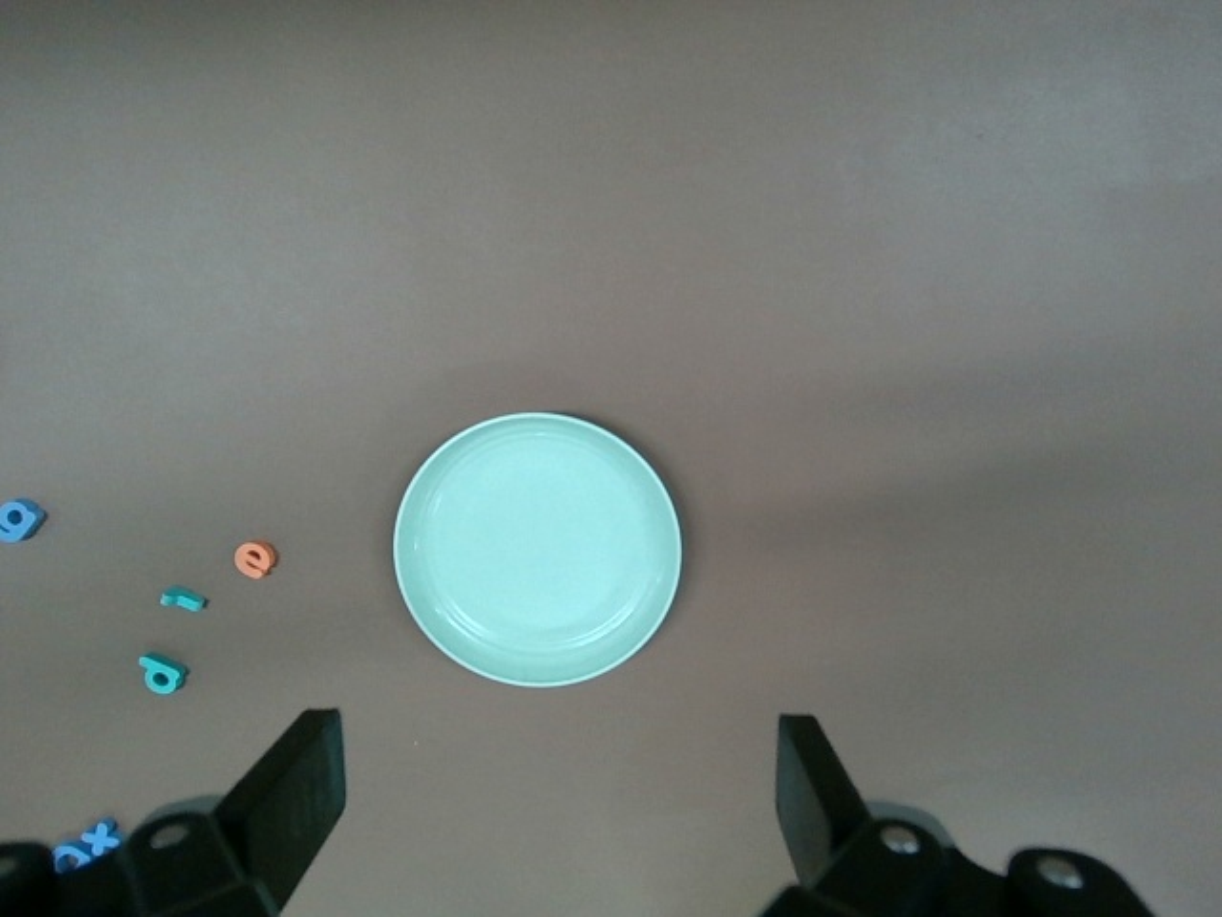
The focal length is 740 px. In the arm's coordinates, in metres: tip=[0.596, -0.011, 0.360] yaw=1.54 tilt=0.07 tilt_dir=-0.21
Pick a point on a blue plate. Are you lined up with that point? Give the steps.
Blue plate: at (537, 530)
Spot straight below the gripper: (601, 454)
Gap right in the image ≈ -0.046 m
Gap up in the image ≈ -0.056 m
Image right, in the arm's axes = (cos(yaw), sin(yaw)) = (cos(1.54), sin(1.54)) = (0.031, 1.000)
Image up, in the arm's axes = (-sin(yaw), cos(yaw)) = (-1.000, 0.031)
Move = gap right × image right + gap up × image up = -0.046 × (0.031, 1.000) + (-0.056) × (-1.000, 0.031) = (0.055, -0.048) m
New position = tip + move = (0.596, -0.011) + (0.055, -0.048) = (0.651, -0.059) m
Distance to move = √(0.055² + (-0.048)²) = 0.073 m
Lined up (within 0.02 m)? 0.073 ≥ 0.02, so no
